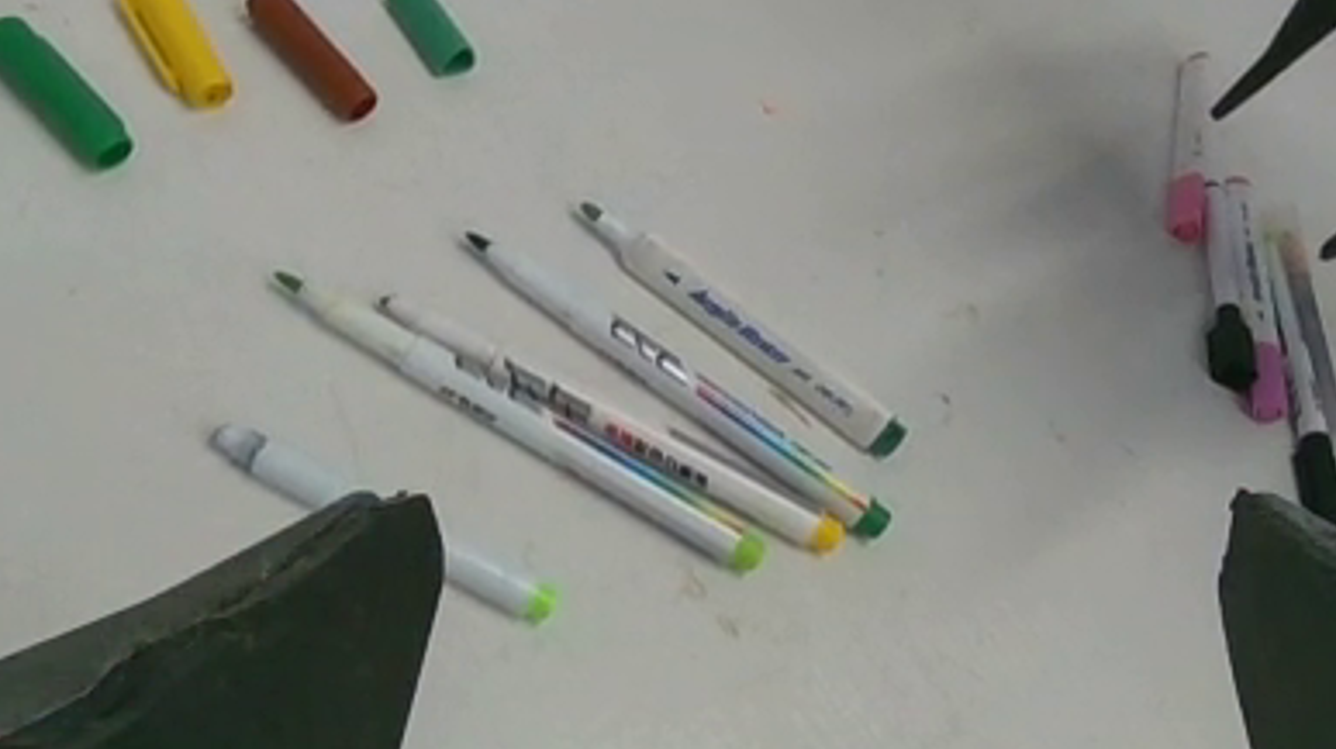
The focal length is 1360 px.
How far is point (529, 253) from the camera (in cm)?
36.7
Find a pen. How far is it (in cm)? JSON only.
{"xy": [384, 339], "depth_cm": 32.3}
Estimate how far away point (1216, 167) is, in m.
0.57
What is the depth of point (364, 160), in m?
0.36
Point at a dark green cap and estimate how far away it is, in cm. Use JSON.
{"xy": [25, 56], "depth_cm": 31.4}
